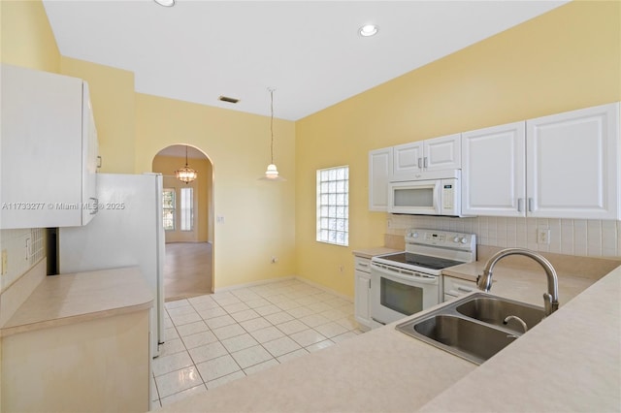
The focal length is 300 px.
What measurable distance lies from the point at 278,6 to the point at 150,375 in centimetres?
276

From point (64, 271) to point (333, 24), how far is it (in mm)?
3080

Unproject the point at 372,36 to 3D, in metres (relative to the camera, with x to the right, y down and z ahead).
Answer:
(0.57, -1.56, 2.71)

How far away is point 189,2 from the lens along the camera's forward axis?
2.27m

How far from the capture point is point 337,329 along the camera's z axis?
3.40 meters

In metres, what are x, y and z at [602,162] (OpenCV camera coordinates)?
(1.82, -0.28, 1.84)

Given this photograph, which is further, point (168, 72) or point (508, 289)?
point (168, 72)

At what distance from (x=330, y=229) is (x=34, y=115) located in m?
3.91

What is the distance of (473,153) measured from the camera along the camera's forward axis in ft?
8.14

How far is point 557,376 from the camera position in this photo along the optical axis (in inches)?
26.4

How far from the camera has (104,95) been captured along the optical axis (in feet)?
10.8

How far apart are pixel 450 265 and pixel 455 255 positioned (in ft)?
0.45

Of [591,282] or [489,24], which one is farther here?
[489,24]

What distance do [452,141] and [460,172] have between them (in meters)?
0.29

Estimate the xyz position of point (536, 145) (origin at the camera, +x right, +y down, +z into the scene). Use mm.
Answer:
(1615, -434, 2117)

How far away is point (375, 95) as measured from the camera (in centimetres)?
387

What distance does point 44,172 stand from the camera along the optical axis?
132 centimetres

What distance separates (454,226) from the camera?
296 centimetres

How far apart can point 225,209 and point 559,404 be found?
4.69m

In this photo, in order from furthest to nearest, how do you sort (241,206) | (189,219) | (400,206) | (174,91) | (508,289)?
(189,219)
(241,206)
(174,91)
(400,206)
(508,289)

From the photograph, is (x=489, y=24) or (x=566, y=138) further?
(x=489, y=24)

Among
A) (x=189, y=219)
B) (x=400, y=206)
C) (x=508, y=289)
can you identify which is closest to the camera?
(x=508, y=289)

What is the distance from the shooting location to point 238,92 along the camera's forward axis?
13.5 ft
